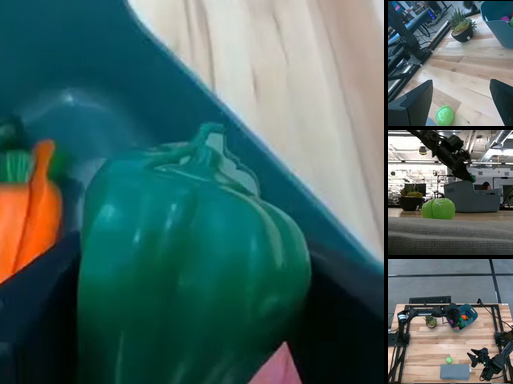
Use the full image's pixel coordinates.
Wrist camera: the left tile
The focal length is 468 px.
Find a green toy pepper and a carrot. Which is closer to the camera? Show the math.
Green toy pepper: at (190, 281), depth ~ 7.1 cm
Carrot: at (13, 225), depth ~ 22.9 cm
Depths: 7.1 < 22.9
Closer: green toy pepper
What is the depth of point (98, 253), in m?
0.073
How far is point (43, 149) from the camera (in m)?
0.252
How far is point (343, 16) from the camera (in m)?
0.310
